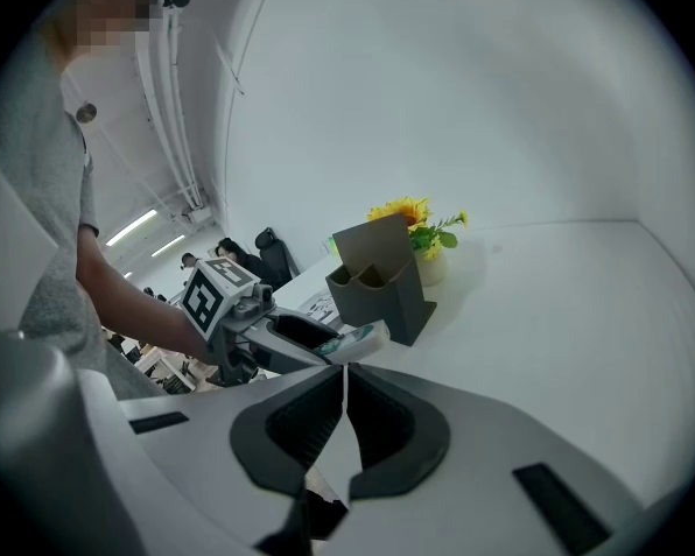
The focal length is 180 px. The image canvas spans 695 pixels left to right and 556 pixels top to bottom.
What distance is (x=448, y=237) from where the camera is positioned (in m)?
0.263

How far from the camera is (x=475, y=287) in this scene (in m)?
0.258

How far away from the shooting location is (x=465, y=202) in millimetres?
406

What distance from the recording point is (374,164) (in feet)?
1.763

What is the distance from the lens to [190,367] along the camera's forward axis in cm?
207.5

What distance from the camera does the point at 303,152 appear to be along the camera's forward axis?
725 mm

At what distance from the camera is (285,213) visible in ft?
4.046

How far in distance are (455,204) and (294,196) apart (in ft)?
2.961

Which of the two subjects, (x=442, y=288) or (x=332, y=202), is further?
(x=332, y=202)

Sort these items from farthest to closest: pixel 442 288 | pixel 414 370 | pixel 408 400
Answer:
pixel 442 288 > pixel 414 370 > pixel 408 400

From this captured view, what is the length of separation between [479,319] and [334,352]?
198 mm

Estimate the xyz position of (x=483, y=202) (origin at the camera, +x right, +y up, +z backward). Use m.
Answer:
(0.352, 0.198, -0.373)

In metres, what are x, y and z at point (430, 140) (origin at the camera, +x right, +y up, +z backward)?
(0.221, 0.365, -0.374)

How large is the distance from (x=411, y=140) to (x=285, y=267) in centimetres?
150.8

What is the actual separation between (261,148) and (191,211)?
4359 millimetres

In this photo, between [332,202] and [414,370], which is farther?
[332,202]

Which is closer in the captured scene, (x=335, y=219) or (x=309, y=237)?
(x=335, y=219)

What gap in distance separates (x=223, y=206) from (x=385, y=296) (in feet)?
13.106

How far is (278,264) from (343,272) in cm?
149.8

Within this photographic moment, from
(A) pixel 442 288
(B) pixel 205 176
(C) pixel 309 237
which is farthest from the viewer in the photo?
(B) pixel 205 176

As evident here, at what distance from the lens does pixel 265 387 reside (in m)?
0.069

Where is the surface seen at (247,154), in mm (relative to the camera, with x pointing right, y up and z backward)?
(-796, 999, -1136)

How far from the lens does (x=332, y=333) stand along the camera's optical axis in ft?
0.759
